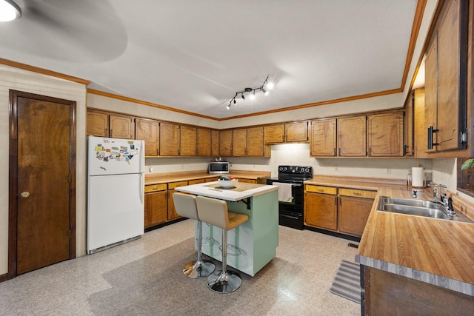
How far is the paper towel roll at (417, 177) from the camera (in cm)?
295.7
